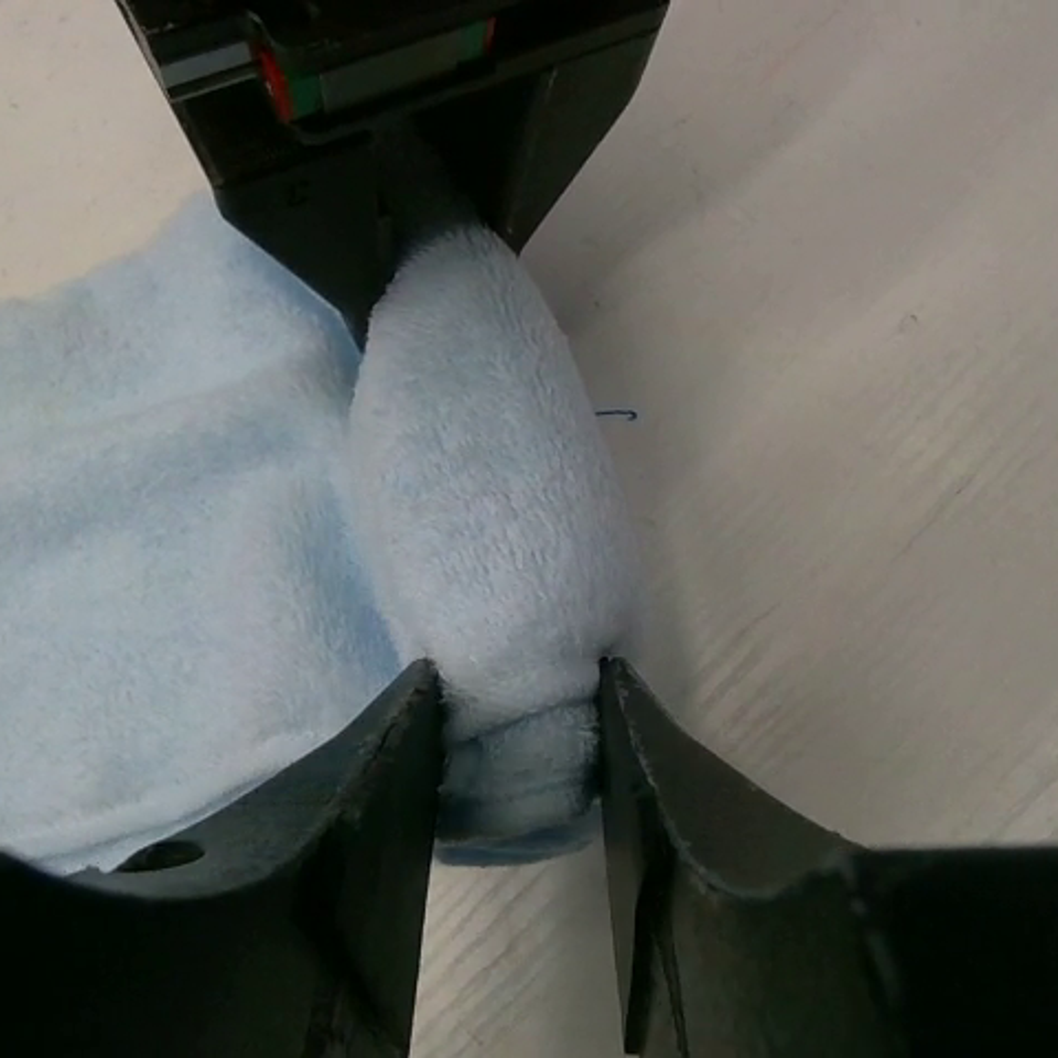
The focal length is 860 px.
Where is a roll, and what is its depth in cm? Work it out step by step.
Location: (488, 508)
Edges: (369, 571), (619, 506)
Size in pixels = √((619 - 369)² + (571 - 506)²) = 258 px
True size ≈ 4.7 cm
Depth = focal length × true size / size in pixels = 860 × 4.7 / 258 = 15.7 cm
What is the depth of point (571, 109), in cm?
13.5
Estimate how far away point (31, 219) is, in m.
0.28
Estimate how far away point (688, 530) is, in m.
0.18
